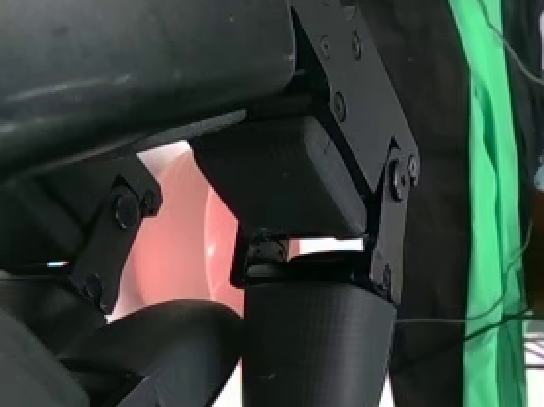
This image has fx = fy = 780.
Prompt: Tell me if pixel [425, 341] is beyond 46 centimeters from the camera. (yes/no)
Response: Yes.

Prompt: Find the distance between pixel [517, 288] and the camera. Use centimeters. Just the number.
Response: 114.2

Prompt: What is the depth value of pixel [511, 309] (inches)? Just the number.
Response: 43.2

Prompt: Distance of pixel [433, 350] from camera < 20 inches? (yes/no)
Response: No.

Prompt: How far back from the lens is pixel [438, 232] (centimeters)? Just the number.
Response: 97.9

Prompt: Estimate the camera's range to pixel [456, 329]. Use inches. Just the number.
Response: 40.6

